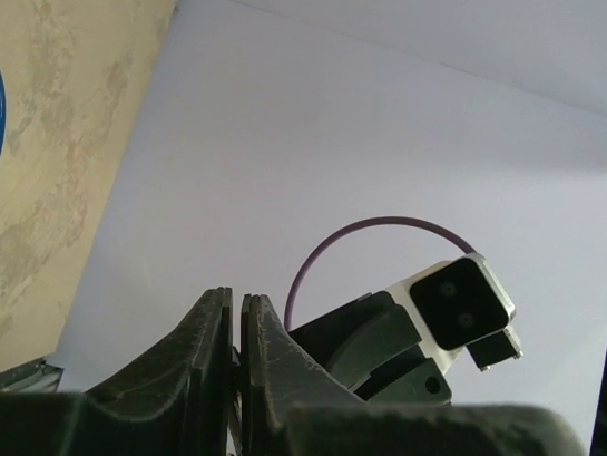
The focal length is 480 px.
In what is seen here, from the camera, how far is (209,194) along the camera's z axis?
33.30 inches

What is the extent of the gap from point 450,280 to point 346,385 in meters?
0.094

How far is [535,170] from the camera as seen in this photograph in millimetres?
940

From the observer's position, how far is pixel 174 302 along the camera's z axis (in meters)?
0.809

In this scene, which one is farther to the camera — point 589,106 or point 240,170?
point 589,106

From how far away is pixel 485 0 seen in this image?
0.751 metres

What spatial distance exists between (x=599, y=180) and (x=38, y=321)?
100.4 cm

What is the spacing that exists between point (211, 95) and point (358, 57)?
0.293 m

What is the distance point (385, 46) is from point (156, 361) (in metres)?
0.942

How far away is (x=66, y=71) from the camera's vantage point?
0.488 metres

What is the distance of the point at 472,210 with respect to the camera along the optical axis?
35.88 inches

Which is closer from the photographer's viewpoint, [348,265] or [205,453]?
[205,453]

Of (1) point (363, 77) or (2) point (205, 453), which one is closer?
(2) point (205, 453)

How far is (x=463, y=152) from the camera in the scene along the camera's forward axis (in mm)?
926

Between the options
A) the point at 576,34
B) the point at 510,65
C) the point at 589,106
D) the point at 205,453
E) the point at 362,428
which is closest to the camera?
the point at 362,428

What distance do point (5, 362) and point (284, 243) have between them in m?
0.465

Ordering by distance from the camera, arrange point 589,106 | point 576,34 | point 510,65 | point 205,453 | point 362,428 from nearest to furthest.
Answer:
point 362,428 → point 205,453 → point 576,34 → point 510,65 → point 589,106

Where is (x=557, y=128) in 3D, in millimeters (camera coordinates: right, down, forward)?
(488, -192, 960)

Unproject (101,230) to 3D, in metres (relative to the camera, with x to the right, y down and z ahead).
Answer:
(-0.353, 0.004, 0.808)

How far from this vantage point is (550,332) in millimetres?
891

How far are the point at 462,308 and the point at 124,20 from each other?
56.4cm

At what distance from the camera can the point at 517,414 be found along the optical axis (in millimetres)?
34

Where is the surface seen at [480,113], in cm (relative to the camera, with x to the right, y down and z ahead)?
(33.7, -22.1, 94.4)
